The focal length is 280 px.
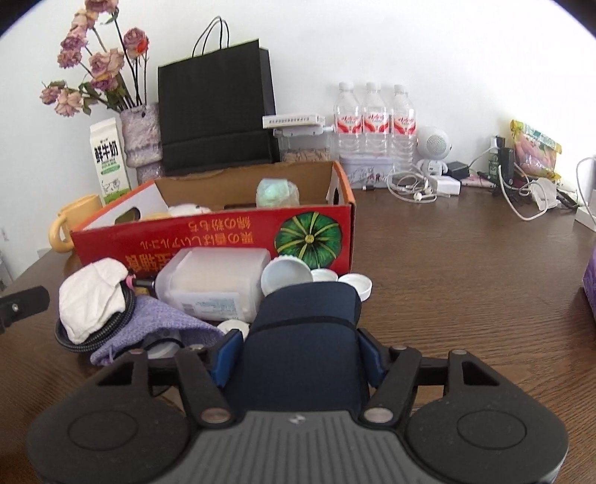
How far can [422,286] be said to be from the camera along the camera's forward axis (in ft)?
0.789

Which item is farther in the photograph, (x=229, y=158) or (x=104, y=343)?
(x=229, y=158)

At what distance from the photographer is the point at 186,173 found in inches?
22.32

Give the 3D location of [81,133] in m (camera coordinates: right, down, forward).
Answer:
(-0.706, -0.439, 0.610)

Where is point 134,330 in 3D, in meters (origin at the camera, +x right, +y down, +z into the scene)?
(-0.108, 0.041, 0.157)

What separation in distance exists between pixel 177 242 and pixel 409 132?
0.534 metres

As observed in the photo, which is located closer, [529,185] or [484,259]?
[484,259]

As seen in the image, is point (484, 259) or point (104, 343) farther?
point (484, 259)

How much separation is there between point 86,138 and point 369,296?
0.947 m

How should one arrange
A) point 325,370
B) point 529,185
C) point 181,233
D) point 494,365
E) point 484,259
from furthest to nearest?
point 529,185, point 484,259, point 181,233, point 494,365, point 325,370

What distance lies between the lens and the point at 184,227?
239 mm

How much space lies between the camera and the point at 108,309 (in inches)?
7.02

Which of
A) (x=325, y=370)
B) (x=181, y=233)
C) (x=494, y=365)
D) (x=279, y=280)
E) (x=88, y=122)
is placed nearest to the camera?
(x=325, y=370)

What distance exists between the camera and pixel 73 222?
36.7cm

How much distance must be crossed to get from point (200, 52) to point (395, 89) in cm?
48.0

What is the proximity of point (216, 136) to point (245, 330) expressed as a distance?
480 mm

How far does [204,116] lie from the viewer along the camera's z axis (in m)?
0.499

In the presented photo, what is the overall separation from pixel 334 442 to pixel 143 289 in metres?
0.230

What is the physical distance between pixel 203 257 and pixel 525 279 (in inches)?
13.03

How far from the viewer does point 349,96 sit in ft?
1.713

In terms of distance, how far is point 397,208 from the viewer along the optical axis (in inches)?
16.56

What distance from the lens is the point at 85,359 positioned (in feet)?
0.577

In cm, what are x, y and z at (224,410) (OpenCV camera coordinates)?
(-1.8, 3.4, 5.8)
